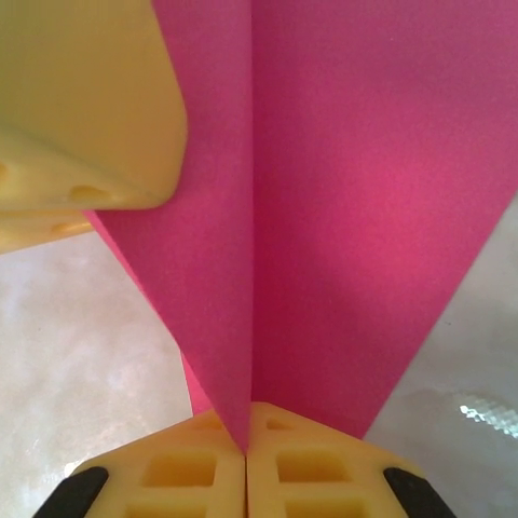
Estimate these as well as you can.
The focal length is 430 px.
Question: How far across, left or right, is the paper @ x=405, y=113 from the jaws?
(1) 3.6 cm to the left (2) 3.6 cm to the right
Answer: 2

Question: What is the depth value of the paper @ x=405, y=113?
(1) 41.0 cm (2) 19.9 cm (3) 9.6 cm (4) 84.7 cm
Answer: 3

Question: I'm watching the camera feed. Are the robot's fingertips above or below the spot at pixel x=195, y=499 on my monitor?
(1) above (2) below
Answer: 1

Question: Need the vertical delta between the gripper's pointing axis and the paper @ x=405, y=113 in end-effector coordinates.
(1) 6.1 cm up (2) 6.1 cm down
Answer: 1

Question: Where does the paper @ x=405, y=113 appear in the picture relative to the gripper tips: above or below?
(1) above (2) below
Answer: 1

